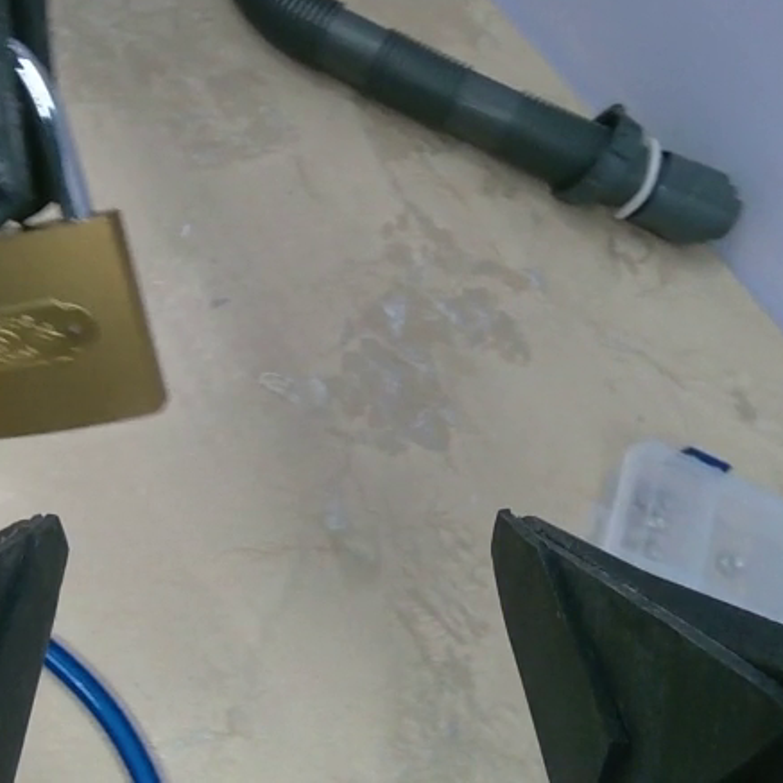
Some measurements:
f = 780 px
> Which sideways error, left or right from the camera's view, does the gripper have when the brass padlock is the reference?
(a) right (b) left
a
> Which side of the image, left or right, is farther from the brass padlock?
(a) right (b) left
a
